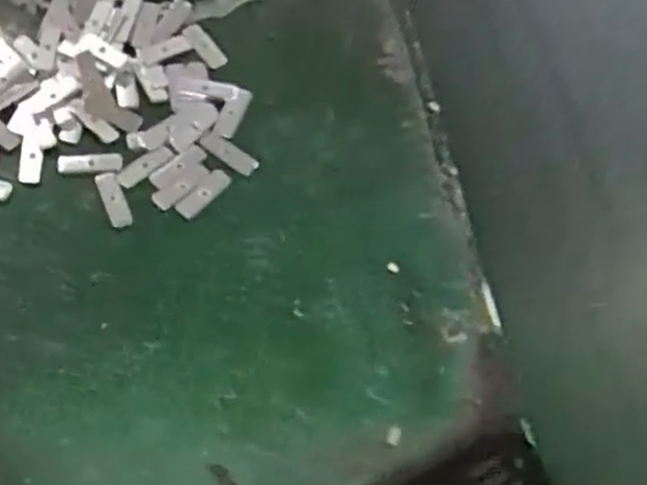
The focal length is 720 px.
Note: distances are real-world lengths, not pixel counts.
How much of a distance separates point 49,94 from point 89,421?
0.461ft

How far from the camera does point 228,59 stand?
0.314m

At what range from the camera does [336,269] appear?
27.6 cm

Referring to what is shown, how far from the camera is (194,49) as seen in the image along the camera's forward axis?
0.314 m

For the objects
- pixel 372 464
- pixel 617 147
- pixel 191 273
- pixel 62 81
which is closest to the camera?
pixel 372 464

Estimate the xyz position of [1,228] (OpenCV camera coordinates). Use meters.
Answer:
(-0.123, -0.006, 0.261)

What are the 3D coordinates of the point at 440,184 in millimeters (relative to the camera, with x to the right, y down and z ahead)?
(44, -22, 301)

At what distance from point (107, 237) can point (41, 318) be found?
1.62 inches

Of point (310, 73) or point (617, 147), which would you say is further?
point (617, 147)

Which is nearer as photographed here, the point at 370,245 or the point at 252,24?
the point at 370,245

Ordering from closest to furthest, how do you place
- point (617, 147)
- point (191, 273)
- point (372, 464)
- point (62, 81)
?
point (372, 464) < point (191, 273) < point (62, 81) < point (617, 147)

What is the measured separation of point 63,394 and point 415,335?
4.98 inches

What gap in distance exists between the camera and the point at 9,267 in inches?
10.03

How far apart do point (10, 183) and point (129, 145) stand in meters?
0.049

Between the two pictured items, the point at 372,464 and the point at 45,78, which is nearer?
the point at 372,464

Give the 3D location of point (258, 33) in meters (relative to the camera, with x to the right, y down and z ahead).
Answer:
(-0.029, -0.089, 0.321)

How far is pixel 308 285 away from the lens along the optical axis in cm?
27.2

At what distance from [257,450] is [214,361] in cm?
3.6

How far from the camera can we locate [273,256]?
0.904 ft

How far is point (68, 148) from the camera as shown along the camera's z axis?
283mm

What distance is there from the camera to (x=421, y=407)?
0.250m

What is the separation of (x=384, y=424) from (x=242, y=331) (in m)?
0.059

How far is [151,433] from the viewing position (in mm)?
234
